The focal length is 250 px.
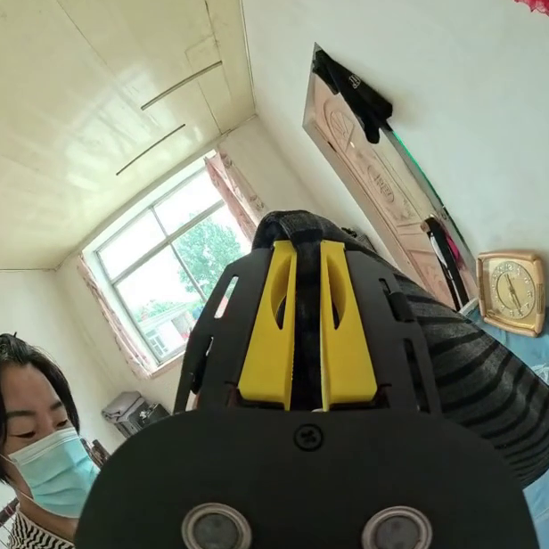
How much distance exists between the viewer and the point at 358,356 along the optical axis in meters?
0.069

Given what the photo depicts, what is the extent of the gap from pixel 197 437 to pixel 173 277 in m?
4.575

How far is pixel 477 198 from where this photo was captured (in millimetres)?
767

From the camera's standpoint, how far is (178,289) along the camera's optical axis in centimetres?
427.3

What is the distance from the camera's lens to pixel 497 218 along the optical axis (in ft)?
2.348

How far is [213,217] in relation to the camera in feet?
13.056

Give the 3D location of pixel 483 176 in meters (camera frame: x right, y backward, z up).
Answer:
(0.769, -0.672, 0.347)

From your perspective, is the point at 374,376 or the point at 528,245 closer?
the point at 374,376

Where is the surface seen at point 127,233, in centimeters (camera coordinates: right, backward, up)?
(-273.2, -421.2, 69.8)

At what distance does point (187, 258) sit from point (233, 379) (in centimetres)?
436.6

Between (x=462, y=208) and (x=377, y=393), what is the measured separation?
3.922 feet

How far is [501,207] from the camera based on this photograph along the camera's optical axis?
0.667 meters

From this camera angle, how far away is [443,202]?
99.2 centimetres

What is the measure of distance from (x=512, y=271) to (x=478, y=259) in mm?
209

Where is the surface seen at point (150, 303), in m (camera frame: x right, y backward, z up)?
(-2.295, -4.367, -0.562)

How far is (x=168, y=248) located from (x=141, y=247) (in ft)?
1.904

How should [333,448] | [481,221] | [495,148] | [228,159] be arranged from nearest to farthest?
1. [333,448]
2. [495,148]
3. [481,221]
4. [228,159]

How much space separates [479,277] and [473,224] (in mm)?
314

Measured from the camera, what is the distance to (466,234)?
95.9cm

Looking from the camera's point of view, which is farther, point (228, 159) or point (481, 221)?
point (228, 159)

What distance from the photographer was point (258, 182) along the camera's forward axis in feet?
10.721

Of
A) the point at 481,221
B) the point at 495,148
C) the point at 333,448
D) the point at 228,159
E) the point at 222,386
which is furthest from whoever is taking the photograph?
the point at 228,159

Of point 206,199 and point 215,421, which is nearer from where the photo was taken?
point 215,421
